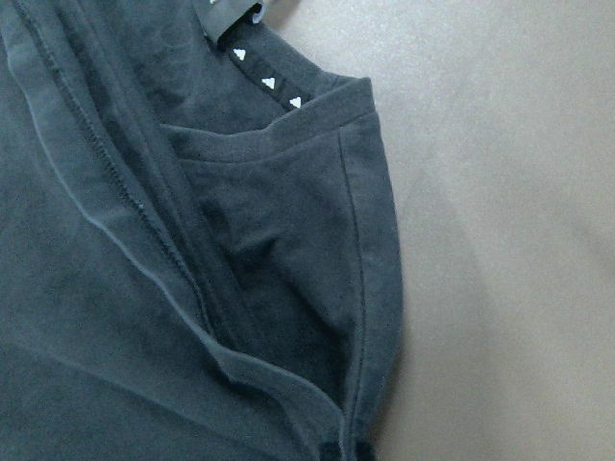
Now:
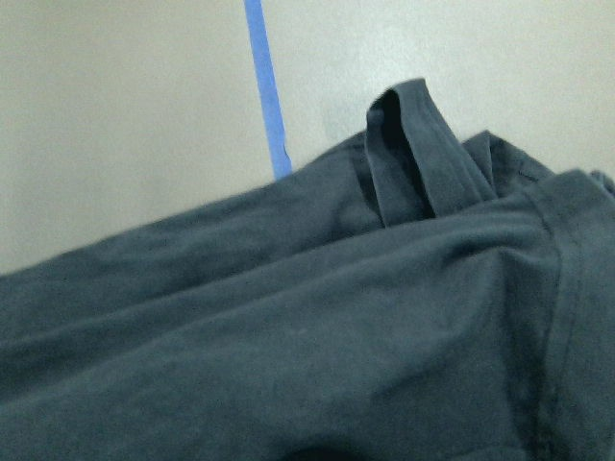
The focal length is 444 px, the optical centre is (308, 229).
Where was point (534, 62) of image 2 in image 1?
out of view
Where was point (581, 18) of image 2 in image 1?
out of view
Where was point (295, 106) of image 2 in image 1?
out of view
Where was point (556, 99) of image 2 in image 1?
out of view
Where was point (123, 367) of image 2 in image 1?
out of view
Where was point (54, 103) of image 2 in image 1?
out of view
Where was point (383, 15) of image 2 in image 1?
out of view
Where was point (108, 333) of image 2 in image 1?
out of view
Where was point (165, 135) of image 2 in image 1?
out of view
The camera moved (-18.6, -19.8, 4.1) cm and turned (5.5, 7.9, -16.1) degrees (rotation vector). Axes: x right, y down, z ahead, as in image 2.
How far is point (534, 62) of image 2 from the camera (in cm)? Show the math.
In image 1: out of view, so can't triangulate
Depth ≈ 25.5 cm
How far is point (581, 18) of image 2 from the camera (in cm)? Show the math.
In image 1: out of view, so can't triangulate
Depth ≈ 26.6 cm
